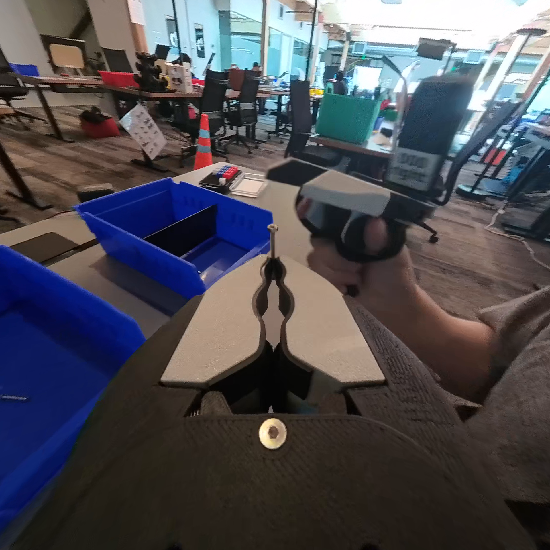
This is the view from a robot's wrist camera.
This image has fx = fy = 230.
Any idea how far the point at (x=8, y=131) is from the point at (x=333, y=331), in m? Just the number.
5.619

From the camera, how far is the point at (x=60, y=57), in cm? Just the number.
297.5

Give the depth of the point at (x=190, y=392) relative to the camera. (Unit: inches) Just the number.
2.4

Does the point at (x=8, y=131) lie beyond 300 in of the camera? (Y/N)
N

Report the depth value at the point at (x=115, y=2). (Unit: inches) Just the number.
177.6

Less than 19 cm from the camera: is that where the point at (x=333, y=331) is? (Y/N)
Y

